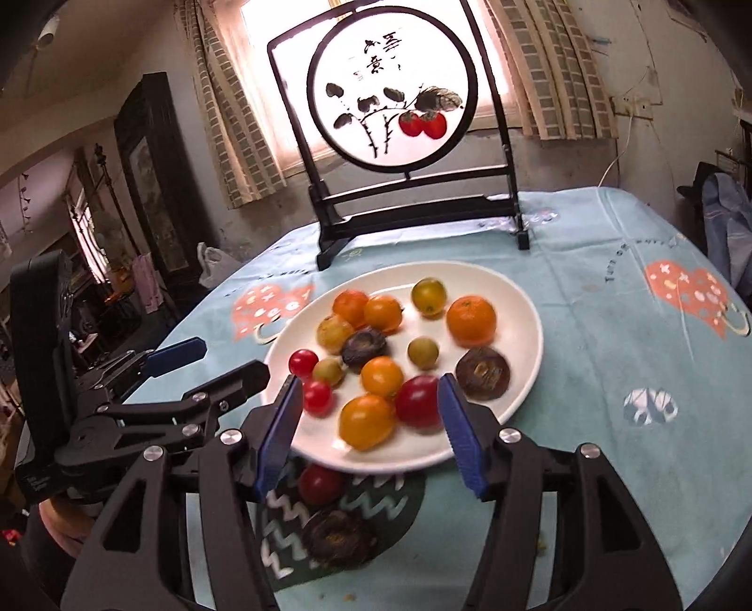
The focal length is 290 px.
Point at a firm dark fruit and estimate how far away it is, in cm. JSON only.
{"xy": [366, 344], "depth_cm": 25.8}
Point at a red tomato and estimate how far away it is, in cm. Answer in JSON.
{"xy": [416, 403], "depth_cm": 17.7}
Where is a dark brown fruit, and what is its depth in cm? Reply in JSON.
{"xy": [338, 539], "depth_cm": 12.9}
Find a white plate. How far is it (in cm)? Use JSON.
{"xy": [408, 450], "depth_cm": 17.9}
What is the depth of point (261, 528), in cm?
15.8
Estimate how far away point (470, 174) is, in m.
0.403
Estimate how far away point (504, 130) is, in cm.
34.0
